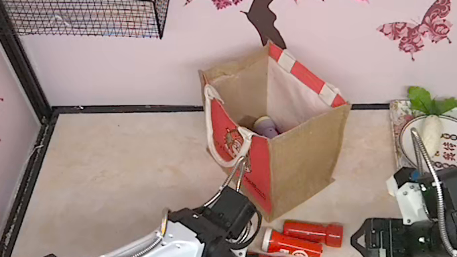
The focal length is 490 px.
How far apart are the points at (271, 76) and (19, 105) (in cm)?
61.7
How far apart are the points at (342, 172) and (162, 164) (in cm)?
41.5
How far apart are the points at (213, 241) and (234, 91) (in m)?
0.46
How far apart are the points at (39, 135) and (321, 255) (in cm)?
78.2
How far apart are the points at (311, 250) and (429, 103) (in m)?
0.51
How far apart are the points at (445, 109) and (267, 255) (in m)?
0.59
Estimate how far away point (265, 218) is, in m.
1.02
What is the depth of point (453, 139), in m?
1.16
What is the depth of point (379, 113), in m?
1.23
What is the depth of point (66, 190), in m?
1.08
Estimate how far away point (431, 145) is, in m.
1.10
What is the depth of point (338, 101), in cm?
93.7
